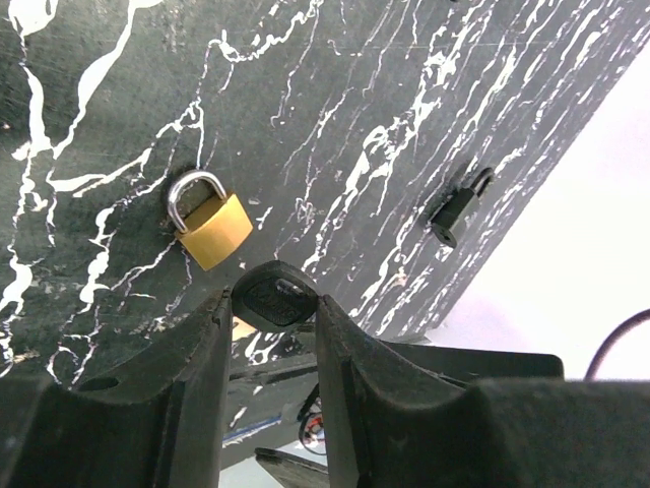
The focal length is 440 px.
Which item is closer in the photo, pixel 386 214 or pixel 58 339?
pixel 58 339

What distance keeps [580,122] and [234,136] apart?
2.134ft

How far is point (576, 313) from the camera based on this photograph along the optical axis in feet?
2.37

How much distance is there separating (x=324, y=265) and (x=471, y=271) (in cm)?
44.5

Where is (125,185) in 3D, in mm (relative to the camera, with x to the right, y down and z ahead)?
(-86, -25, 182)

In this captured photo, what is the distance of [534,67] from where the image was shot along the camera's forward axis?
43.6 cm

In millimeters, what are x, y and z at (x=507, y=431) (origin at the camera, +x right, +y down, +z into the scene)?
(14, 15, 35)

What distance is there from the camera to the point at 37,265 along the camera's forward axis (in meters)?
0.17

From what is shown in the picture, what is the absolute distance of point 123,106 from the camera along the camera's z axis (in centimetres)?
16.2

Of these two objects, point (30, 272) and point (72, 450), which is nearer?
point (72, 450)

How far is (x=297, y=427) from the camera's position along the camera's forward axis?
0.55m

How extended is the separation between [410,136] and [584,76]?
0.36m

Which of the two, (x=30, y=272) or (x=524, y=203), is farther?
(x=524, y=203)

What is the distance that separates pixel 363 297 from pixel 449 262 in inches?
8.12

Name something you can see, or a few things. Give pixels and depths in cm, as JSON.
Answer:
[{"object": "black marbled desk", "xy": [9, 122], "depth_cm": 13.6}, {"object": "black-headed key", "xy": [271, 293], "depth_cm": 13.8}]

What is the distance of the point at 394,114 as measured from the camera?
1.000ft

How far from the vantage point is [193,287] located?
0.25 meters

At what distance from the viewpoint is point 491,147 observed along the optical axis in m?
0.48
